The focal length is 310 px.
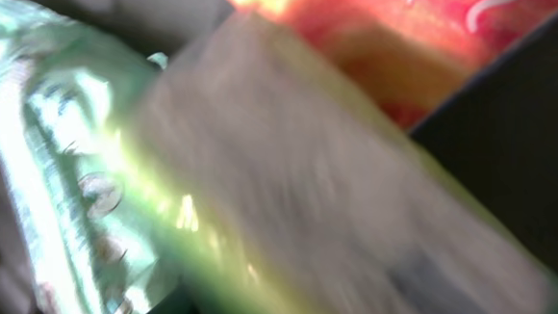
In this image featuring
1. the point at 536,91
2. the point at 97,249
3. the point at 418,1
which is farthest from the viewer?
the point at 97,249

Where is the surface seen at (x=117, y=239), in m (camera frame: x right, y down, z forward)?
(-0.047, 0.024, 0.091)

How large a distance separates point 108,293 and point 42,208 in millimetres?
31

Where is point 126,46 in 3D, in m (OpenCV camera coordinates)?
(-0.043, -0.031, 0.087)

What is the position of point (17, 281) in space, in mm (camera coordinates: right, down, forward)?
(-131, 62, 155)

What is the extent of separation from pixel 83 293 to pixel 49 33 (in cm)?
7.3

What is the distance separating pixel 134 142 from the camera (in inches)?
2.93

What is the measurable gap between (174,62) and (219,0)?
0.021 meters

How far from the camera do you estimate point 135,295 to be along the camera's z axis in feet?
0.314

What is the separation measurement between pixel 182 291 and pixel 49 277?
60 millimetres

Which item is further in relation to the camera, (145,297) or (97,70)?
(145,297)

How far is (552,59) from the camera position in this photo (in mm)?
66

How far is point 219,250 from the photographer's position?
0.075 m

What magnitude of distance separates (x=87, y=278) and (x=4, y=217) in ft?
0.287

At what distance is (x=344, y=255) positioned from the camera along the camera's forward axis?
6.7 centimetres

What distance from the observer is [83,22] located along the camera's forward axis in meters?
0.097

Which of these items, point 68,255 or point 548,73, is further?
point 68,255

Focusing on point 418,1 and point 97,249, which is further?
point 97,249

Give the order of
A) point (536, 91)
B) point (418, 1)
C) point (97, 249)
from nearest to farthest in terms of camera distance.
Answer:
point (418, 1), point (536, 91), point (97, 249)

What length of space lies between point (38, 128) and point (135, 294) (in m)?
0.055

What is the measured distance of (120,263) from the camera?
0.094 m

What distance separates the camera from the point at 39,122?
0.073m

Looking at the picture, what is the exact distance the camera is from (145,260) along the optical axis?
97mm
